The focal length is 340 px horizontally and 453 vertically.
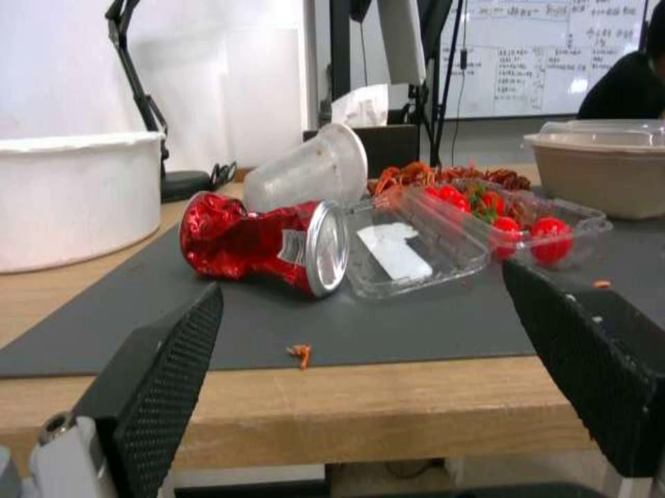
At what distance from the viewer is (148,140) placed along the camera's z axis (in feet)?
1.222

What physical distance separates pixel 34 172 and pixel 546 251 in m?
0.437

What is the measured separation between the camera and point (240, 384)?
0.571 ft

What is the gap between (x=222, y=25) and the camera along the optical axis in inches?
27.78

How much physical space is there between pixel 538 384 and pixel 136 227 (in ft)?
1.307

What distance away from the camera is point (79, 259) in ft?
1.124

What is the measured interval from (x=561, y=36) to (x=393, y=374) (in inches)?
113.07

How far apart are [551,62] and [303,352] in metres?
2.848

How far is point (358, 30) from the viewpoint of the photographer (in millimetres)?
2233

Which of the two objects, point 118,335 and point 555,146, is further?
point 555,146

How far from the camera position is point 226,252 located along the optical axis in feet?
0.893

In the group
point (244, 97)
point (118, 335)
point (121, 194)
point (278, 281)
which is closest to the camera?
point (118, 335)

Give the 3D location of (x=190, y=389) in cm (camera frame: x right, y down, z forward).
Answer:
(-3.9, 2.9, 9.5)

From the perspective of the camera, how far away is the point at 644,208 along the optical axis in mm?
355

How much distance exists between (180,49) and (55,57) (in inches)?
10.45

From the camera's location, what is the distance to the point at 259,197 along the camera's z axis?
359mm

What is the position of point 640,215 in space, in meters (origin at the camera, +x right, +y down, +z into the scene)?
(0.339, -0.031, 0.362)

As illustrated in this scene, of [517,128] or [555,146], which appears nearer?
[555,146]

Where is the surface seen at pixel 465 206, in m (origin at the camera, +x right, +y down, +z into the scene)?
(0.141, -0.036, 0.347)

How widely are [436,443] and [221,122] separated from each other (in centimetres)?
72.1

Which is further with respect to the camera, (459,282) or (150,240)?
(150,240)

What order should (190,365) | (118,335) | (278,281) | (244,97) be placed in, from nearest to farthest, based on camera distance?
1. (190,365)
2. (118,335)
3. (278,281)
4. (244,97)

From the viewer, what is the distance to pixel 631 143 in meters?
0.409
